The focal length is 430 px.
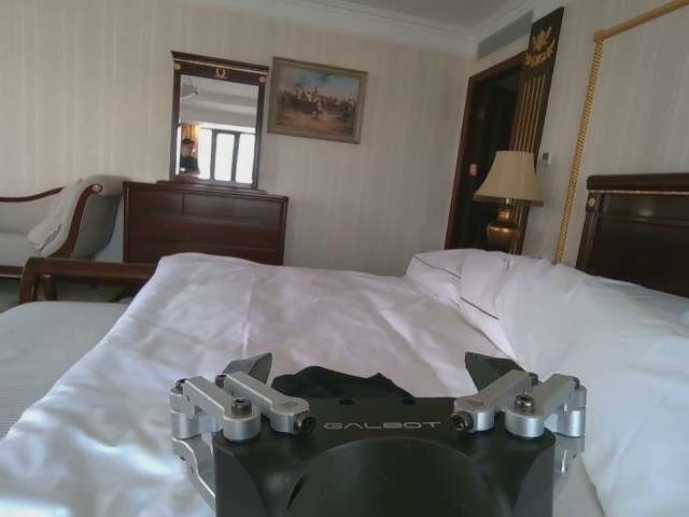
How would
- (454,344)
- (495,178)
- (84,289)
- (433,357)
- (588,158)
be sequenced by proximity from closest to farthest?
(433,357) → (454,344) → (588,158) → (495,178) → (84,289)

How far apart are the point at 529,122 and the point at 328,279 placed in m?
2.120

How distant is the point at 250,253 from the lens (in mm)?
3214

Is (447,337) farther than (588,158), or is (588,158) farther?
(588,158)

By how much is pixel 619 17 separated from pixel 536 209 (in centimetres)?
111.3

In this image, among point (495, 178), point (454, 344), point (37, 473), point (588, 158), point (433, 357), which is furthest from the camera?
point (495, 178)

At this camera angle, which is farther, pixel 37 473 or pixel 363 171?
pixel 363 171

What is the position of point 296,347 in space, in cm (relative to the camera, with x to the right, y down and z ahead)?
(-10.6, 17.5, 90.3)

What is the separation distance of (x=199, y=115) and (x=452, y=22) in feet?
7.474

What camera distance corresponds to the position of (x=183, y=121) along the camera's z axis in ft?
10.945

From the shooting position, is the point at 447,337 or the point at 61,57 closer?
the point at 447,337

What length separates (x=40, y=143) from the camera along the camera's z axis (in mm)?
3195

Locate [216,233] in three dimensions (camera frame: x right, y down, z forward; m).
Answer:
(-0.957, -0.237, 3.128)

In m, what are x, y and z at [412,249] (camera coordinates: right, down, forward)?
(0.626, -0.149, 4.006)

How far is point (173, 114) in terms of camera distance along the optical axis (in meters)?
3.296

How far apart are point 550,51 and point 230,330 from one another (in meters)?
2.824

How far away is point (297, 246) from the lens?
3763 mm

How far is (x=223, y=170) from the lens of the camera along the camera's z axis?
3492 mm

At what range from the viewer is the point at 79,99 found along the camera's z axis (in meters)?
3.197

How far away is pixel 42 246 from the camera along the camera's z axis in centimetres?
273.4

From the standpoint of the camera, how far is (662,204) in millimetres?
1881

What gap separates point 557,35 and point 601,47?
0.429 meters

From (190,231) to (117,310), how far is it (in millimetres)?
1636
